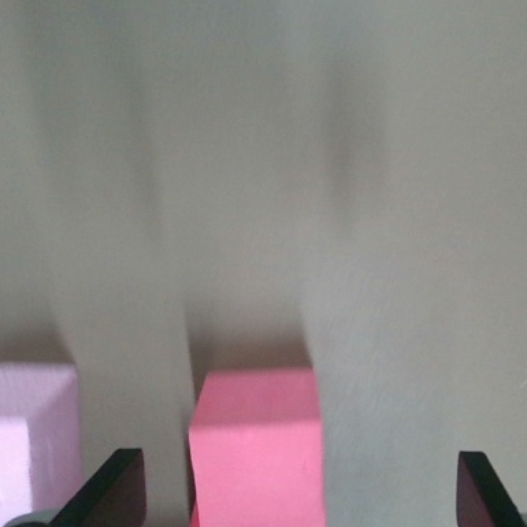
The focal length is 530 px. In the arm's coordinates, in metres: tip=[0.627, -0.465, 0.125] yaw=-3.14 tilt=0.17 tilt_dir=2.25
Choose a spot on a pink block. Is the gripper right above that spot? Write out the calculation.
Pink block: at (255, 426)
Going straight down, the gripper lands at: (289, 342)
Offset right in the picture ≈ -0.017 m
Offset up in the picture ≈ -0.013 m
Picture right, in the arm's axes = (cos(yaw), sin(yaw)) = (cos(-3.14), sin(-3.14)) = (-1.000, -0.002)
Picture up, in the arm's axes = (-sin(yaw), cos(yaw)) = (0.002, -1.000)
Move = offset right × picture right + offset up × picture up = -0.017 × (-1.000, -0.002) + (-0.013) × (0.002, -1.000) = (0.017, 0.013) m
Target = tip + move = (0.627, -0.465) + (0.017, 0.013) = (0.644, -0.452) m
Length of the move = √(0.017² + 0.013²) = 0.021 m
Lined up (within 0.02 m)? 0.021 ≥ 0.02, so no
